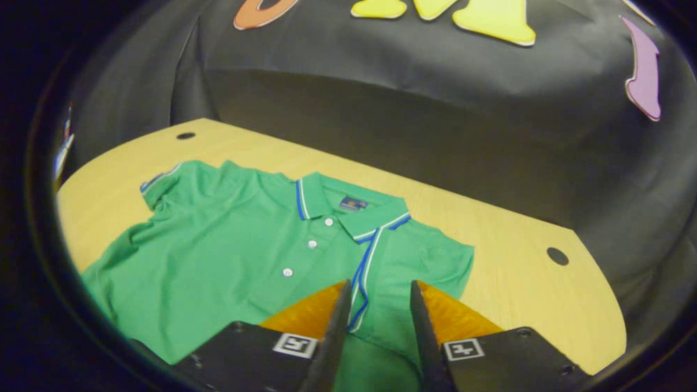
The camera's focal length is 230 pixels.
Q: Are the camera and the green polo shirt located at [232, 252] less than 10 cm apart? Return a boolean.
A: False
Q: How far from point [484, 138] is the green polo shirt located at [232, 252], in centimeters?
A: 44.2 cm.
Q: What is the depth value of point [547, 82], in centimeters?
A: 23.5 cm.
Q: Which is farther from the spot the photo was taken from, point [438, 328] or point [519, 189]?
A: Point [519, 189].
Q: Note to self: check how much farther point [384, 46] is from the camera than point [282, 346]. Answer in centimeters.
A: 27.2 cm.
Q: Give the depth of point [242, 205] relative to the camera. Answer in centimeters.
A: 31.0 cm.
